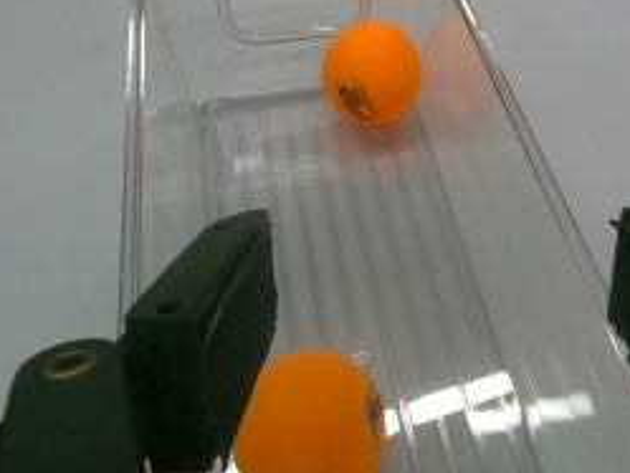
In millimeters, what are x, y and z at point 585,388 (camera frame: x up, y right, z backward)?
(-50, 88, -170)

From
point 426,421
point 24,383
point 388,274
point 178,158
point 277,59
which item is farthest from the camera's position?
point 277,59

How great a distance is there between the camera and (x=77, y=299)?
208mm

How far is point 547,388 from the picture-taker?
0.172 m

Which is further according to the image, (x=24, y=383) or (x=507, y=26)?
(x=507, y=26)

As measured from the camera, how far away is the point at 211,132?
237 mm

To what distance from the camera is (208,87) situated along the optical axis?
0.250m

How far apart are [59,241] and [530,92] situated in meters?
0.206

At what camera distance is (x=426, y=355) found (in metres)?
0.183

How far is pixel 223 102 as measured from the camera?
0.245 m

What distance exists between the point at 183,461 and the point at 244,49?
220 mm

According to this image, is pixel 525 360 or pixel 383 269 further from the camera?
pixel 383 269

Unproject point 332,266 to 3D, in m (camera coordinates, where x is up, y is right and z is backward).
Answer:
(-0.011, 0.007, -0.202)

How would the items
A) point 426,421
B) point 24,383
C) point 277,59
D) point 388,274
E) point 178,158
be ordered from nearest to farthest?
point 24,383 → point 426,421 → point 388,274 → point 178,158 → point 277,59

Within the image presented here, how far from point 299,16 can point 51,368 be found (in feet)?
0.790

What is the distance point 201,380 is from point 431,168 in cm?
16.7

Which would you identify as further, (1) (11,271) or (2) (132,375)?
(1) (11,271)

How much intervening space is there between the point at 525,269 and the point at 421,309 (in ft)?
0.138

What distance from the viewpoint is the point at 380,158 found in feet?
0.737

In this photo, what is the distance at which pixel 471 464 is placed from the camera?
0.164 meters

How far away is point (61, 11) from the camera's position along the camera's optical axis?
28.6 cm

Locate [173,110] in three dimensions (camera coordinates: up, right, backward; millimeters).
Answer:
(55, -60, -245)

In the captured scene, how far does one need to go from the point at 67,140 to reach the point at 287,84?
9.5cm
